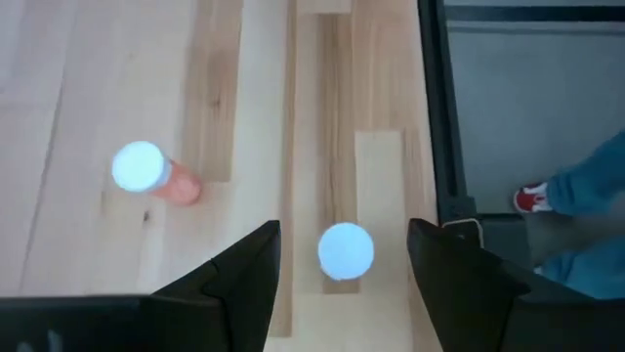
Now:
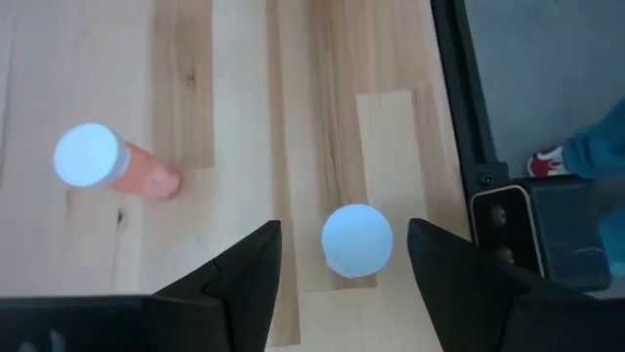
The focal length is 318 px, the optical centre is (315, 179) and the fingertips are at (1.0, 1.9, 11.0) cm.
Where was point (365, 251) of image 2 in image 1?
[352, 260]
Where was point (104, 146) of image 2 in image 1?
[152, 161]
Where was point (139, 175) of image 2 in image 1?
[173, 185]
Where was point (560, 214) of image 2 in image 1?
[503, 245]
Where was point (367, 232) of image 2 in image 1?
[355, 245]
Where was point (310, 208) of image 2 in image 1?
[309, 222]
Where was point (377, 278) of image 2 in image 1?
[360, 285]
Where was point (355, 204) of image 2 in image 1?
[346, 223]
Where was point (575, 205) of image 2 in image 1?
[515, 239]
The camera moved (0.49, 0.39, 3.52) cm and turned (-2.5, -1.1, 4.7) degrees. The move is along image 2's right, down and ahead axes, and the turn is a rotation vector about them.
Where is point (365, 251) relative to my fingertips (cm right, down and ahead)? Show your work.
Same point in image 1: (352, 260)
Lens distortion: small
Corrected for the turn = (352, 260) rotated by (2.5, 1.1, -4.7) degrees = (364, 242)
Disparity in y = 242 - 251 = -9 px, too small to triangulate
Depth by eye ≈ 11.4 cm
Right of the camera = (x - centre x) × depth / focal length = (365 - 315) × 11.4 / 318 = 1.8 cm
Down from the camera = (y - centre y) × depth / focal length = (251 - 179) × 11.4 / 318 = 2.6 cm
Offset = (right, down, depth) - fingertips = (1.8, 2.6, 11.4) - (1.0, 1.9, 11.0) = (0.8, 0.7, 0.4) cm
Between the fingers? yes
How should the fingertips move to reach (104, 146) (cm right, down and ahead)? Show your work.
Same point in image 1: (152, 161)
Lens distortion: small
Corrected for the turn = (152, 161) rotated by (2.5, 1.1, -4.7) degrees = (158, 160)
Disparity in x = 158 - 104 = 54 px
Pixels from centre = 158 - 315 = -157 px
Depth = (focal length × move right - pixels from centre × move ahead) / disparity = (318 × 0.49 - (-157) × 3.52) / 54 = (155.82 - (-552.64)) / 54 = 708.46 / 54 = 13.1 cm
Right of the camera = (x - centre x) × depth / focal length = (104 - 315) × 13.1 / 318 = -8.7 cm
Down from the camera = (y - centre y) × depth / focal length = (146 - 179) × 13.1 / 318 = -1.4 cm
Offset = (right, down, depth) - fingertips = (-8.7, -1.4, 13.1) - (1.0, 1.9, 11.0) = (-9.7, -3.3, 2.1) cm
Between the fingers? no
